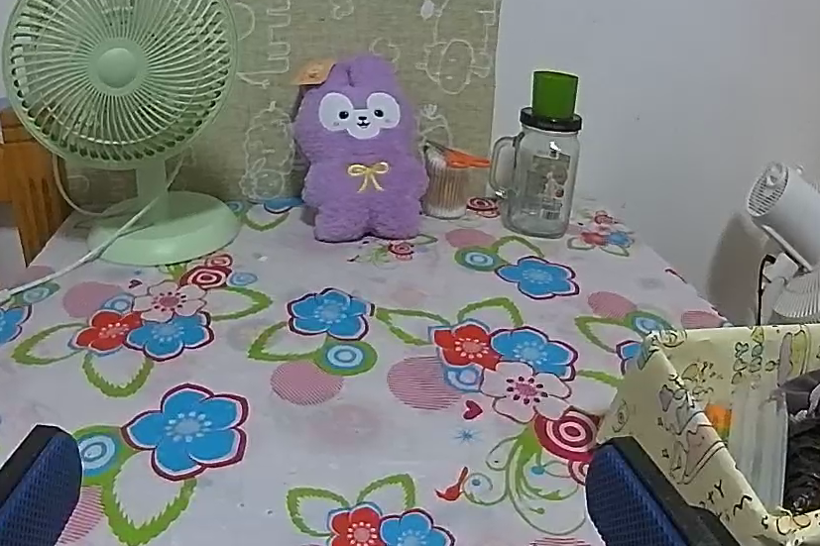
Question: Determine the physical width of the purple plush toy @ column 364, row 184.
(a) 7.2 inches
(b) 10.5 inches
(c) 3.3 inches
(d) 4.9 inches
Answer: (d) 4.9 inches

Question: Work out how far the purple plush toy @ column 364, row 184 is from the green lid @ column 551, row 85.
(a) 9.4 inches
(b) 4.6 inches
Answer: (a) 9.4 inches

Question: In this image, which is closer: the purple plush toy @ column 364, row 184 or the mint-green desk fan @ column 122, row 37?
(a) the mint-green desk fan
(b) the purple plush toy
Answer: (a) the mint-green desk fan

Question: How far is the green lid @ column 551, row 85 from me, looking through this camera?
(a) 45.6 inches
(b) 156.9 inches
(c) 84.6 inches
(d) 24.6 inches
Answer: (d) 24.6 inches

